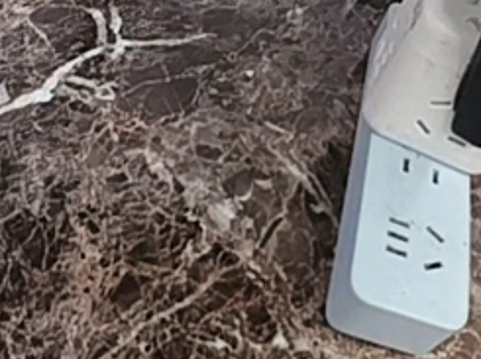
Determine the physical width of the shorter grey power strip at pixel (399, 295). 4.7 cm.
Estimate the camera's range to the shorter grey power strip at pixel (399, 295). 21.3 cm.
